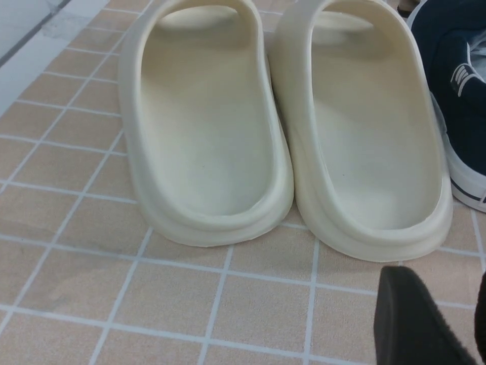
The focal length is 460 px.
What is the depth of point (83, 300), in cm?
24.9
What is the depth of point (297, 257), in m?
0.283
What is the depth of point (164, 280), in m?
0.263
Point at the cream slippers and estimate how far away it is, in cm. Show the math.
Location: (284, 126)
Endpoints: (124, 130), (438, 130)
Apparent size = 438 - 124 = 314 px
True size ≈ 21.4 cm
Depth = focal length × true size / apparent size = 460 × 21.4 / 314 = 31.4 cm
